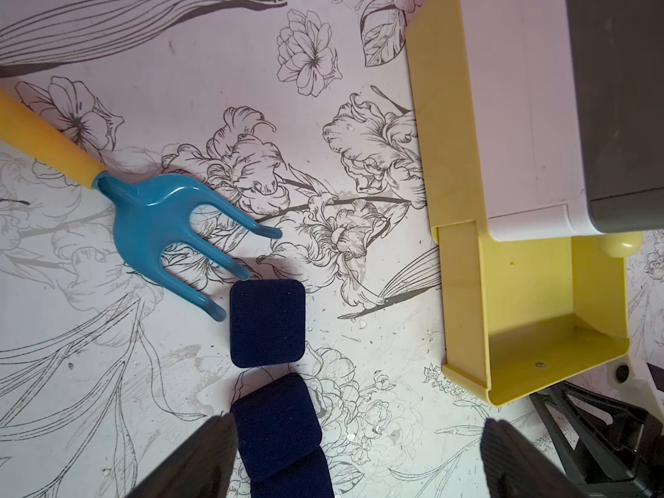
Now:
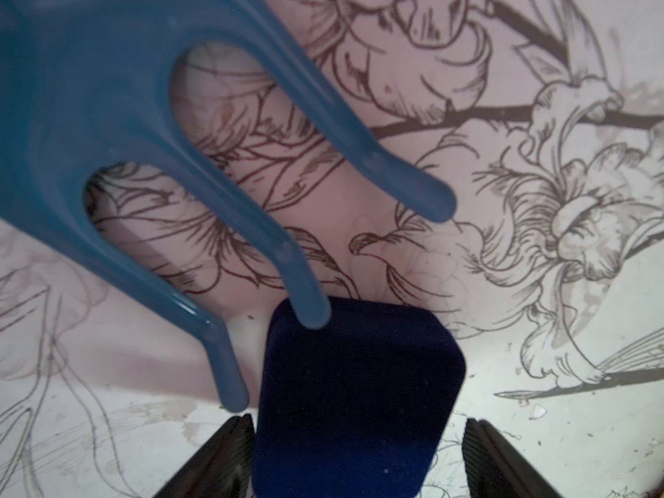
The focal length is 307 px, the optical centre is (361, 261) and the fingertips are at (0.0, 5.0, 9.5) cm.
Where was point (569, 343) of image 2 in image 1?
[360, 286]
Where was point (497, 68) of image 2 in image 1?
[292, 196]
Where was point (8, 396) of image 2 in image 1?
[115, 356]
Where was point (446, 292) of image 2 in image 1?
[299, 273]
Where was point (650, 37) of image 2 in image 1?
[338, 179]
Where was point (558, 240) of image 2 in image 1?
[336, 245]
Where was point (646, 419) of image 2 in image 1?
[417, 319]
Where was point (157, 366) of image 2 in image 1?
[183, 329]
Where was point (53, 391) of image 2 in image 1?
[135, 349]
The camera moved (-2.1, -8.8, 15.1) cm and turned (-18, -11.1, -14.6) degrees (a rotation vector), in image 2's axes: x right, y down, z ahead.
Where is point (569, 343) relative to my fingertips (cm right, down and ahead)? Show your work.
In image 1: (360, 286)
Lens distortion: small
Corrected for the turn = (360, 286) rotated by (18, 11.1, 14.6) degrees = (427, 195)
Shift in y = 195 - 343 = -148 px
Pixels from centre = 195 - 261 = -66 px
Depth = (focal length · move down - pixels from centre · move ahead) / shift = (307 · (-8.8) - (-66) · 15.1) / (-148) = (-2701.6 - (-996.6)) / (-148) = -1705 / (-148) = 11.5 cm
Right of the camera ≈ 7.8 cm
Down from the camera ≈ 2.9 cm
From the fingertips = (right, down, depth) - fingertips = (7.8, 2.9, 11.5) - (0.0, 5.0, 9.5) = (7.8, -2.1, 2.0) cm
Would the fingertips close on that exact spot? no
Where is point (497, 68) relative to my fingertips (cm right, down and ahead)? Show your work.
In image 1: (292, 196)
Lens distortion: small
Corrected for the turn = (292, 196) rotated by (18, 11.1, 14.6) degrees = (381, 77)
Shift in x = 381 - 497 = -116 px
Pixels from centre = 381 - 361 = 20 px
Depth = (focal length · move right - pixels from centre · move ahead) / shift = (307 · (-2.1) - 20 · 15.1) / (-116) = (-644.7 - 302) / (-116) = -946.7 / (-116) = 8.2 cm
Right of the camera ≈ 3.6 cm
Down from the camera ≈ -4.8 cm
From the fingertips = (right, down, depth) - fingertips = (3.6, -4.8, 8.2) - (0.0, 5.0, 9.5) = (3.6, -9.8, -1.3) cm
Would the fingertips close on that exact spot? no
